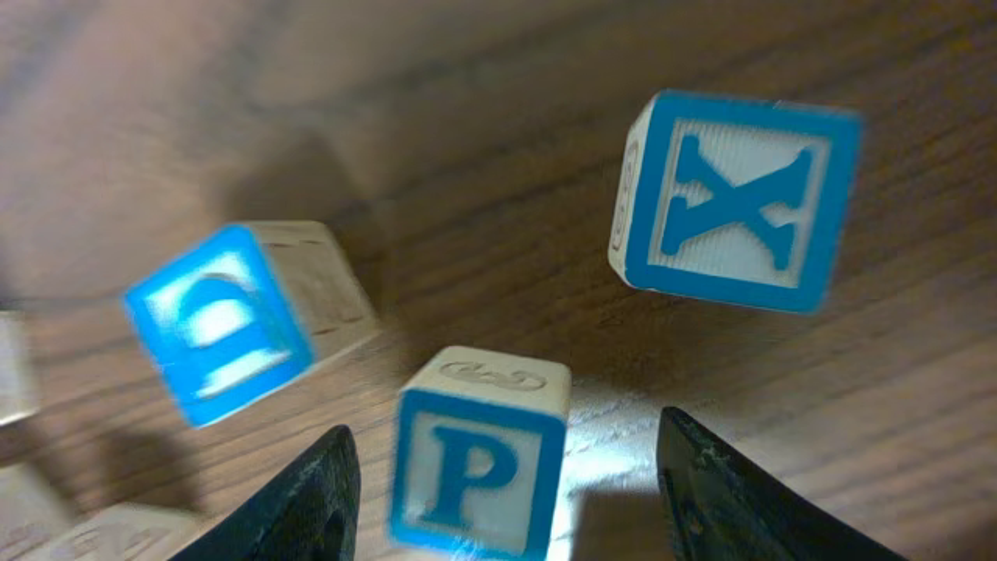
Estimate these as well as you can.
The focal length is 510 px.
The cube seen at (483,407) lies roughly 0.015 m from the fingertips.
